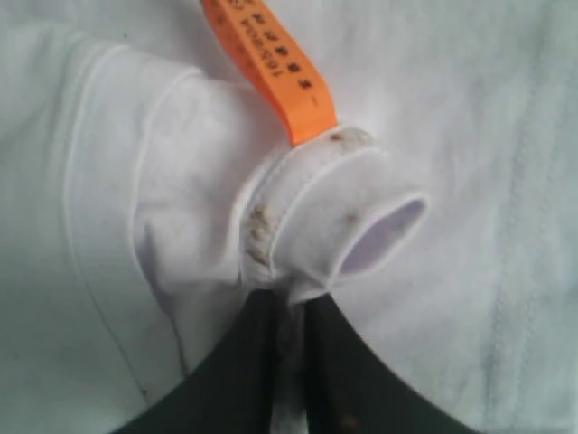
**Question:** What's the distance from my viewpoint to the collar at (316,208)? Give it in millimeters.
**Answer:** Approx. 115 millimeters

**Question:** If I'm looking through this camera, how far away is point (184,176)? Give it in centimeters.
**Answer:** Approx. 12.5 centimeters

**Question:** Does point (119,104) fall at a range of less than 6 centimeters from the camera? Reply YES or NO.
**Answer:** NO

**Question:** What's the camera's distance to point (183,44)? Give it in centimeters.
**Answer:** Approx. 14.4 centimeters

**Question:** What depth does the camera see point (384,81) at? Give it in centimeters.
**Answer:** Approx. 14.3 centimeters

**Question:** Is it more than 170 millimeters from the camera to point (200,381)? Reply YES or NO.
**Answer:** NO

